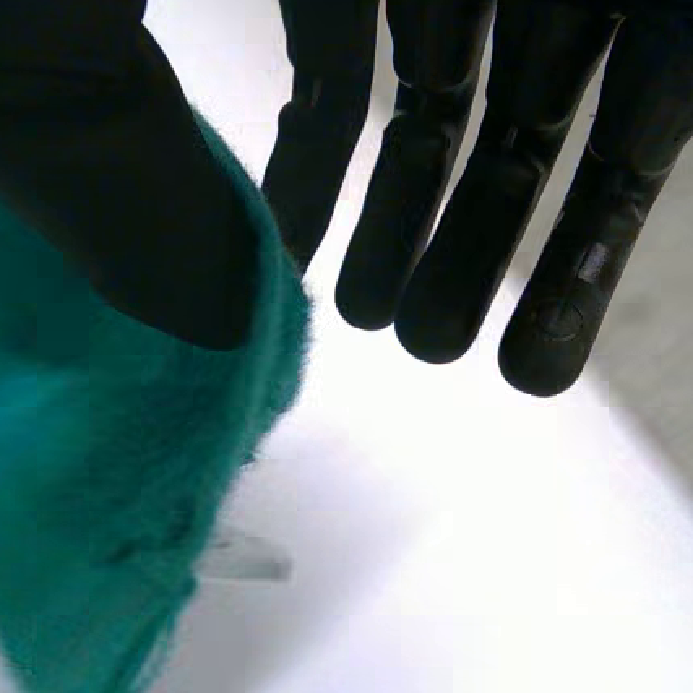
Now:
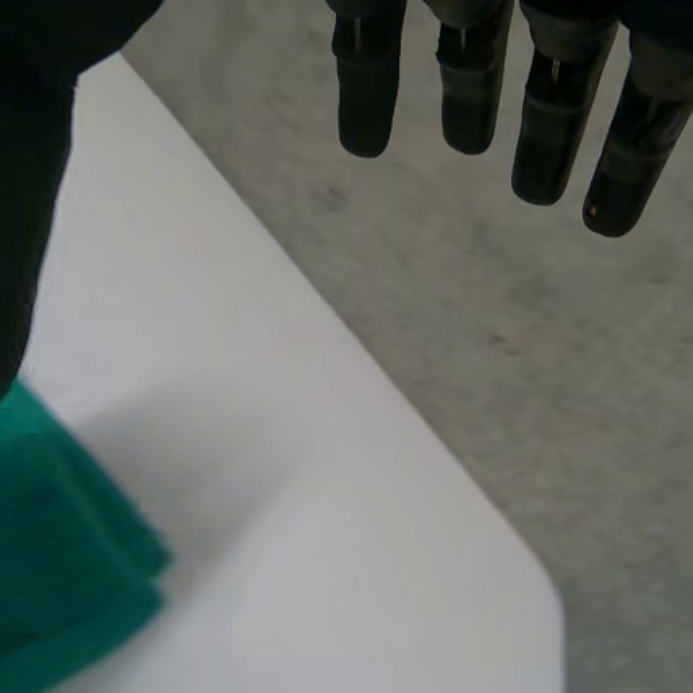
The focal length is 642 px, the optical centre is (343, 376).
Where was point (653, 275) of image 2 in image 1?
out of view
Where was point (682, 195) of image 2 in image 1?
out of view
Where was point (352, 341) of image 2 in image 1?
[628, 463]
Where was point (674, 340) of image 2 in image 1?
out of view
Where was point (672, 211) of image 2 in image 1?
out of view
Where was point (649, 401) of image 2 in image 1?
out of view
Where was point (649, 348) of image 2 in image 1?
out of view
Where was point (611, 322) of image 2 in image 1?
out of view
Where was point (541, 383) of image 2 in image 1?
out of view
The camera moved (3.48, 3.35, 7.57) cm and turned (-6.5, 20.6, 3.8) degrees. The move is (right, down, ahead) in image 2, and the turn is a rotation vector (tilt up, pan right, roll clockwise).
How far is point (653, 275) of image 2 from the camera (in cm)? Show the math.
In image 1: out of view, so can't triangulate
Estimated depth ≈ 54.1 cm
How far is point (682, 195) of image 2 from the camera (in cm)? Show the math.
In image 1: out of view, so can't triangulate
Estimated depth ≈ 51.8 cm
